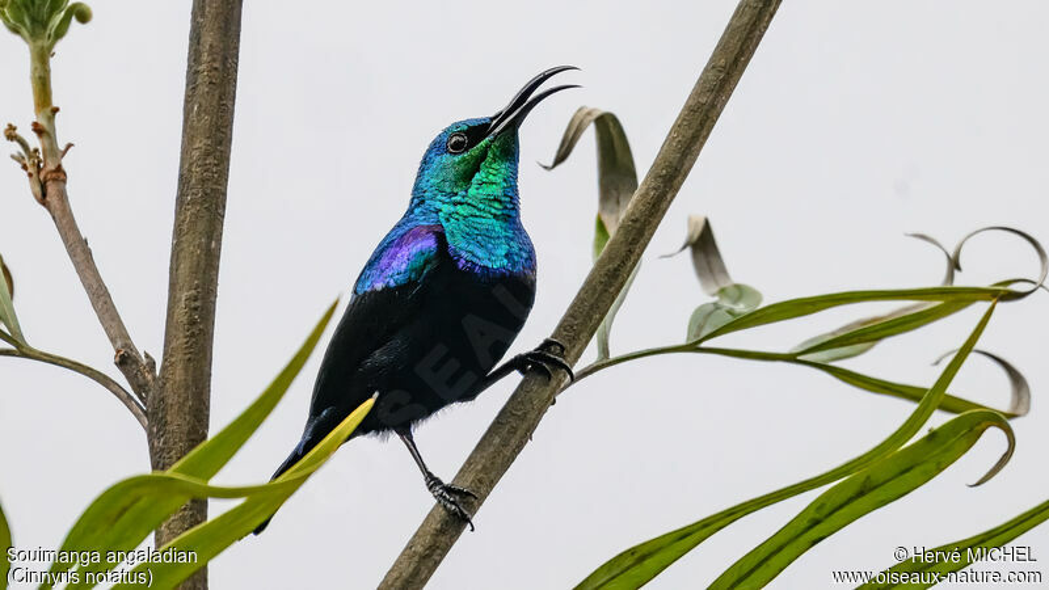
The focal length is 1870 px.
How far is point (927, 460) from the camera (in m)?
0.390
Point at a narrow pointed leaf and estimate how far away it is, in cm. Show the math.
Pixel: (859, 296)
Opposite edges: (702, 338), (1024, 291)
Span in pixels = sqrt((1024 - 702)^2 + (338 - 291)^2) = 325 px
Actual span ≈ 7.4 cm
Depth = focal length * actual span / span in pixels = 1870 * 7.4 / 325 = 42.6 cm
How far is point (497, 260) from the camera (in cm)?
47.5
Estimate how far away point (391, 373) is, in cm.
47.6
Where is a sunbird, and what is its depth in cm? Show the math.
Pixel: (439, 294)
Opposite edges: (258, 530), (550, 70)
Span in pixels = sqrt((550 - 258)^2 + (530 - 70)^2) = 545 px
Actual span ≈ 13.9 cm
Depth = focal length * actual span / span in pixels = 1870 * 13.9 / 545 = 47.7 cm
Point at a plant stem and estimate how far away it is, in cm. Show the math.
Pixel: (71, 231)
Opposite edges: (29, 45), (142, 399)
Span in pixels = sqrt((142 - 29)^2 + (399 - 45)^2) = 372 px
Actual span ≈ 8.4 cm
Depth = focal length * actual span / span in pixels = 1870 * 8.4 / 372 = 42.2 cm
